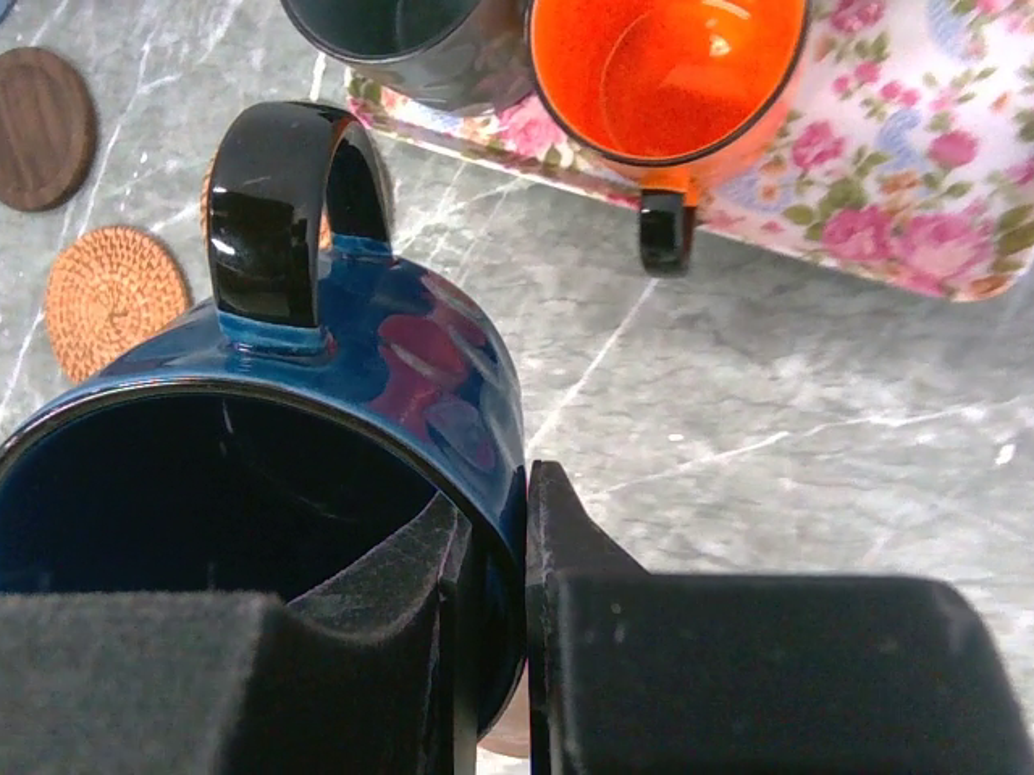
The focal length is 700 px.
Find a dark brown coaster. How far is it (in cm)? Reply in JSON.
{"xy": [31, 108], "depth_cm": 38.9}
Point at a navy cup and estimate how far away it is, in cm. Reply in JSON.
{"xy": [226, 467], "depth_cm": 16.6}
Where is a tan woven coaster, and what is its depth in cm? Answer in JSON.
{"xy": [117, 297], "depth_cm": 38.4}
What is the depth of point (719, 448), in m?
0.31
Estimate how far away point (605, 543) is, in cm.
9.4
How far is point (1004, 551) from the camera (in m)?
0.28
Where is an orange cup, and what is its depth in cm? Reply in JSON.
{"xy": [668, 73], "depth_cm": 29.0}
